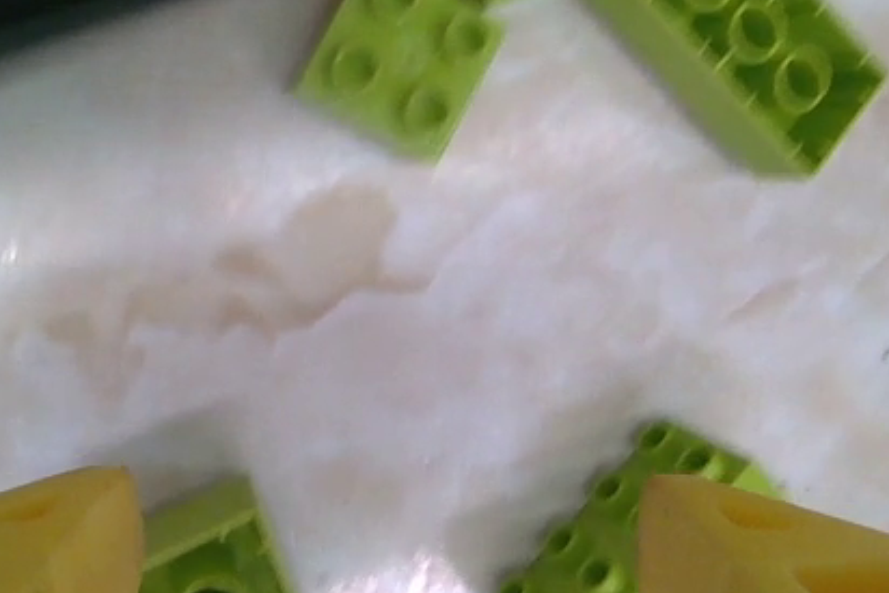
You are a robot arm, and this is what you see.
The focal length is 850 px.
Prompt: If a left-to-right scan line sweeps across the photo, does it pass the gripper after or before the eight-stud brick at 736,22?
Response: before

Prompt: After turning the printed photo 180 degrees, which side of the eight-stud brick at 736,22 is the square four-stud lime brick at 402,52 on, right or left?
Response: right

